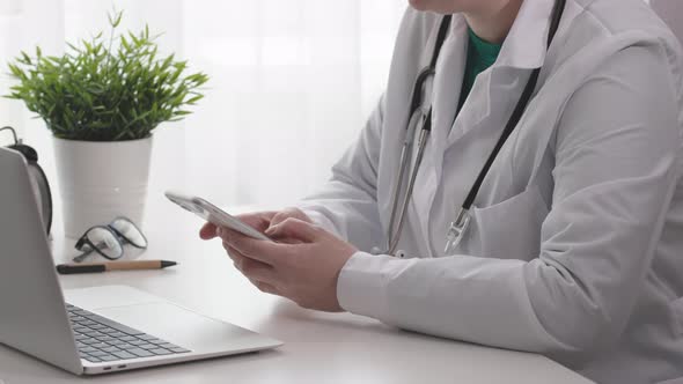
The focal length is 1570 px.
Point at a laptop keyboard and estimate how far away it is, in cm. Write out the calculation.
Pixel: (114, 339)
Edge pixels: (72, 327), (188, 352)
Size in the image = √((188 - 72)² + (352 - 327)²) = 119 px
Real size ≈ 12.3 cm
Distance = focal length · real size / size in the image = 1570 · 12.3 / 119 = 162.3 cm
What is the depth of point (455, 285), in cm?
169.8
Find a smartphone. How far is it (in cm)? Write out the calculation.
Pixel: (214, 214)
Edge pixels: (166, 192), (271, 241)
Size in the image = √((271 - 166)² + (241 - 192)²) = 116 px
Real size ≈ 12.7 cm
Distance = focal length · real size / size in the image = 1570 · 12.7 / 116 = 171.9 cm
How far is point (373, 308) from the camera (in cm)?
171.8
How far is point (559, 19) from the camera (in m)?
1.849
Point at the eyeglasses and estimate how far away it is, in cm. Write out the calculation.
Pixel: (110, 240)
Edge pixels: (75, 248), (141, 231)
Size in the image = √((141 - 75)² + (248 - 231)²) = 68 px
Real size ≈ 8.8 cm
Distance = focal length · real size / size in the image = 1570 · 8.8 / 68 = 203.2 cm
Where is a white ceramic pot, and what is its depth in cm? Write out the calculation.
Pixel: (101, 182)
Edge pixels: (61, 206), (151, 149)
Size in the image = √((151 - 61)² + (206 - 149)²) = 107 px
Real size ≈ 14.4 cm
Distance = focal length · real size / size in the image = 1570 · 14.4 / 107 = 211.3 cm
